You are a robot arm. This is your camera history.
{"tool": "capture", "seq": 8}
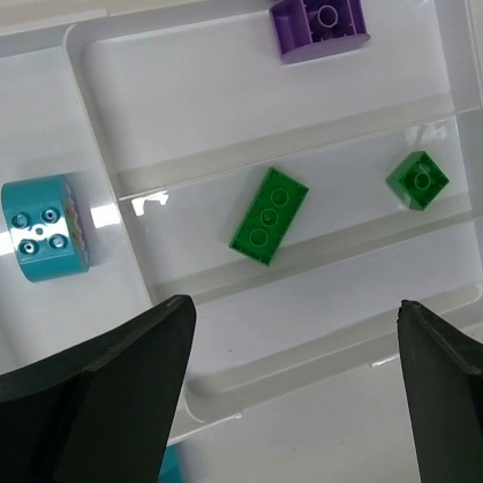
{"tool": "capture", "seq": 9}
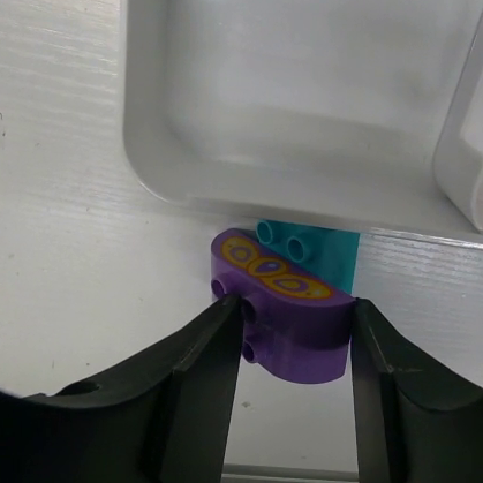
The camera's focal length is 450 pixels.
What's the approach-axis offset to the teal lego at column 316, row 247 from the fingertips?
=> About 0.6 inches.
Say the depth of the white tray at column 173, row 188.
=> About 5.0 inches.
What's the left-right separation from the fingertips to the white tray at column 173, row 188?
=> 1.3 inches left.
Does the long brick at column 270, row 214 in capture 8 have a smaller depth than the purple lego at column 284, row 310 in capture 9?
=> No.
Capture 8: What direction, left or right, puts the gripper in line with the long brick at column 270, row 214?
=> Left.
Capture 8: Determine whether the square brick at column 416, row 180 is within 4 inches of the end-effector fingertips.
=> No.
